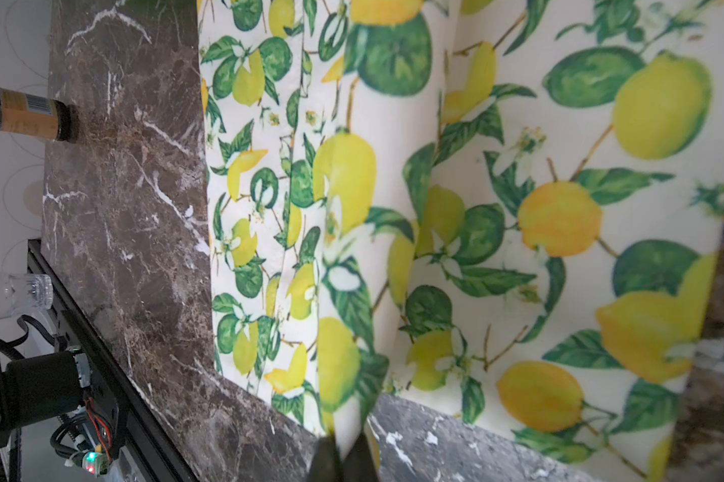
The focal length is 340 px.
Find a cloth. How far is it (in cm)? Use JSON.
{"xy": [476, 130], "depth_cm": 11.3}
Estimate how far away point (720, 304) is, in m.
0.092
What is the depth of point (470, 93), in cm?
11.3
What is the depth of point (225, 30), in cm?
19.8
